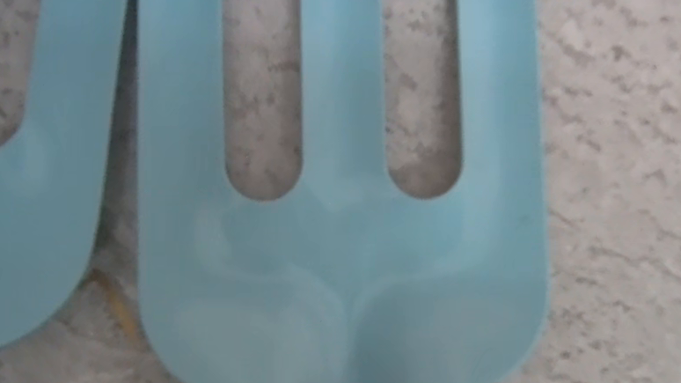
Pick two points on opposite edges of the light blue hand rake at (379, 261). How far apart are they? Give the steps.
Actual span ≈ 6.5 cm
Opposite edges: (139, 261), (545, 261)
Span in pixels = 545 − 139 = 406 px
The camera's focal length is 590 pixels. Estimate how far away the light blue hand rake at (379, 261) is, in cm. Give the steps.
Distance from the camera = focal length × actual span / span in pixels = 590 × 6.5 / 406 = 9.4 cm
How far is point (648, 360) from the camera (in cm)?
10.2
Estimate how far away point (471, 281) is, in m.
0.097
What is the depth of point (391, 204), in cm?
9.6
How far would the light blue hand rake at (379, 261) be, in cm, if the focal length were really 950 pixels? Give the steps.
Distance from the camera = focal length × actual span / span in pixels = 950 × 6.5 / 406 = 15.2 cm
